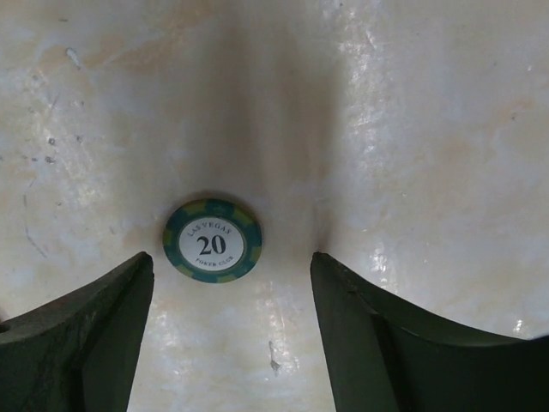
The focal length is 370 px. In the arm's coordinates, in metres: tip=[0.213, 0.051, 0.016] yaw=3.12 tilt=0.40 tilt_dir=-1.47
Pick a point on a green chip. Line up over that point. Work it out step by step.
Green chip: pixel (212, 235)
Going straight down, the gripper lands at: (234, 254)
Offset right in the image ~ -0.009 m
Offset up in the image ~ 0.009 m
Image right, in the arm's axes = (cos(yaw), sin(yaw)) = (cos(3.12), sin(3.12)) = (-1.000, 0.022)
Image up, in the arm's axes = (-sin(yaw), cos(yaw)) = (-0.022, -1.000)
Move = offset right * image right + offset up * image up = -0.009 * (-1.000, 0.022) + 0.009 * (-0.022, -1.000) = (0.009, -0.009) m
Goal = tip + move = (0.213, 0.051) + (0.009, -0.009) = (0.222, 0.042) m
Length of the move = sqrt(0.009**2 + (-0.009)**2) = 0.013 m
Lined up before the move (within 0.02 m)? 0.013 < 0.02, so yes
